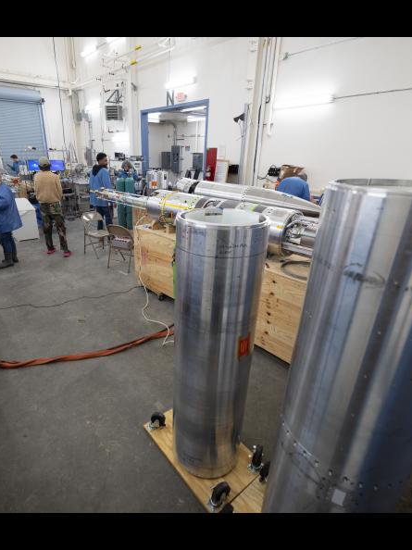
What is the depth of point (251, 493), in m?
1.587
